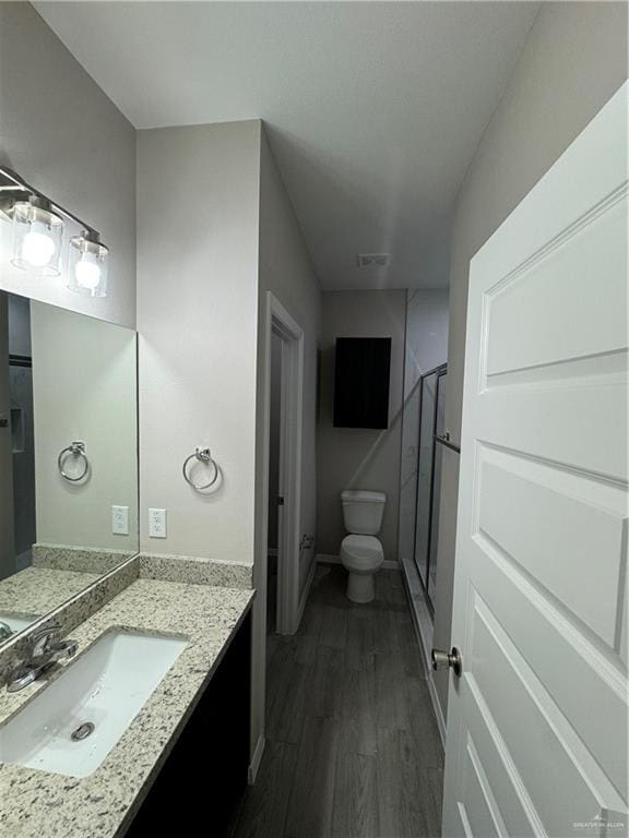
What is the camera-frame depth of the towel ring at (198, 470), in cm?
140.6
